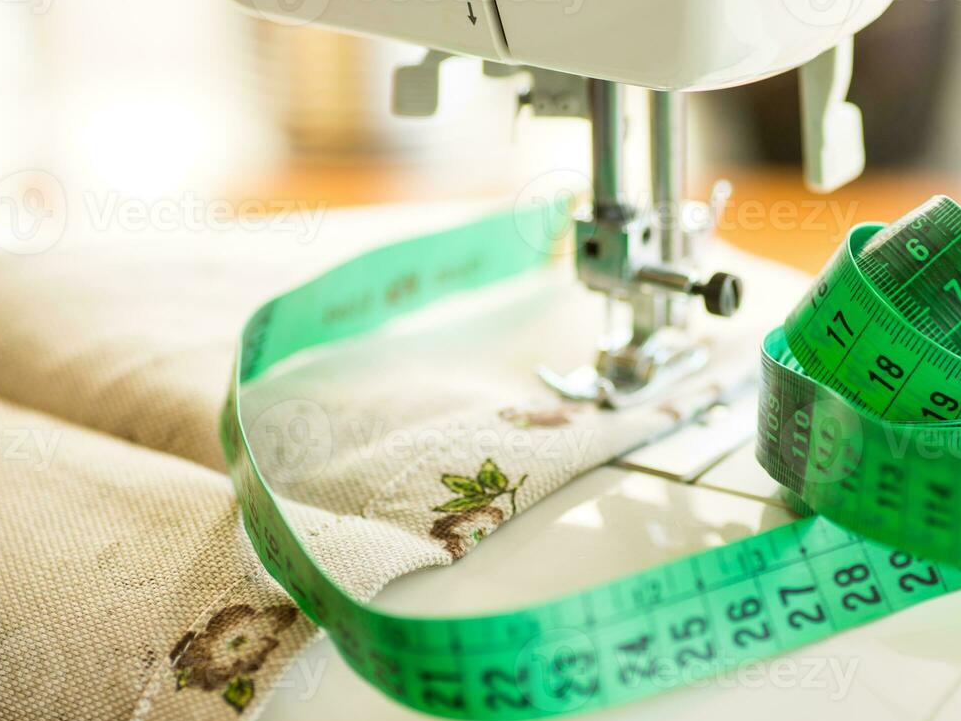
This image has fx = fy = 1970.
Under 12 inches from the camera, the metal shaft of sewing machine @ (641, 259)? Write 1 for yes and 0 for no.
0
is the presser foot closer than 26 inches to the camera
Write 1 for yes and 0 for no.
1
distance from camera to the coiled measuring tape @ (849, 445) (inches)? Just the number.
12.8
